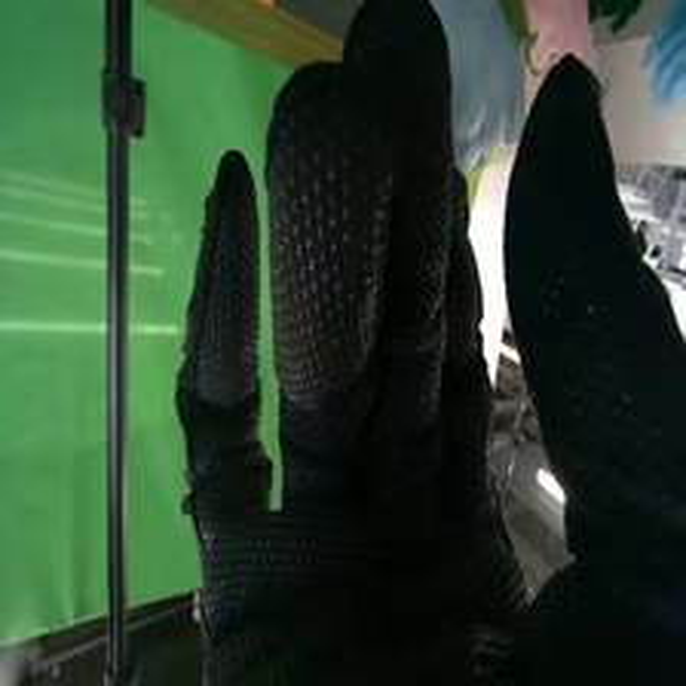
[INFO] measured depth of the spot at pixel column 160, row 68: 101.6 cm
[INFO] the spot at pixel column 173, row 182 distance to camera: 108.9 cm
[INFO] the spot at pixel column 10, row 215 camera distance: 92.7 cm
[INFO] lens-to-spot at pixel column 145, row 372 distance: 115.7 cm
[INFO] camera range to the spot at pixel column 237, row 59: 111.0 cm
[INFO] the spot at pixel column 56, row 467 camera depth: 108.3 cm
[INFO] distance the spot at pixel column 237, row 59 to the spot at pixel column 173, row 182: 30.2 cm
